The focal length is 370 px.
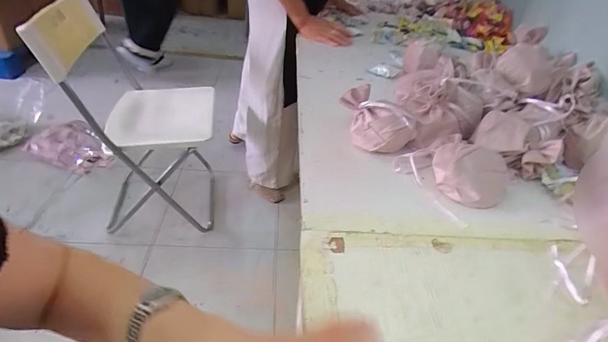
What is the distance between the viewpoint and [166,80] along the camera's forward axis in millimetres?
2254

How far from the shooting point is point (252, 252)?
134.4 centimetres

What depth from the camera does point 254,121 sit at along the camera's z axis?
1350 mm

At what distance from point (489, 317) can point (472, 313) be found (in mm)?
18

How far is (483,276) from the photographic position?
445 mm

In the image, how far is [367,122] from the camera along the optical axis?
622 millimetres

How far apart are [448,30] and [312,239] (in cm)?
98.9

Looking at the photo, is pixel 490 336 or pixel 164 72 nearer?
pixel 490 336

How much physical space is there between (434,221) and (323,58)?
57.1cm

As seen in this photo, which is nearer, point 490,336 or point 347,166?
point 490,336

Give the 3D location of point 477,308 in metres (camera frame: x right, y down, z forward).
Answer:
(0.196, 0.155, 0.411)

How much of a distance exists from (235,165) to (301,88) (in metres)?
1.138

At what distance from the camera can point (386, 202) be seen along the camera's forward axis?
0.531m

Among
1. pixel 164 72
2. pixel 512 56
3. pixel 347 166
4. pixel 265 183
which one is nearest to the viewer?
pixel 347 166

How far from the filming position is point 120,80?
223.2 centimetres

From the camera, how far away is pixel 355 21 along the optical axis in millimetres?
1191

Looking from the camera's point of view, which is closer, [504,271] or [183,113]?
[504,271]

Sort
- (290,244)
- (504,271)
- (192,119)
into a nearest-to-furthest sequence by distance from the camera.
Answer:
(504,271) < (192,119) < (290,244)

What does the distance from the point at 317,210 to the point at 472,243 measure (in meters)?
0.211

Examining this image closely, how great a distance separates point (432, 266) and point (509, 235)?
0.458 ft

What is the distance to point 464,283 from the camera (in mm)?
436

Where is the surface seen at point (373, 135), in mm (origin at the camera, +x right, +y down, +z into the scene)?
(118, -61, 624)

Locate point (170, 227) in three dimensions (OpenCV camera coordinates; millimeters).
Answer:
(-503, 212, 1374)
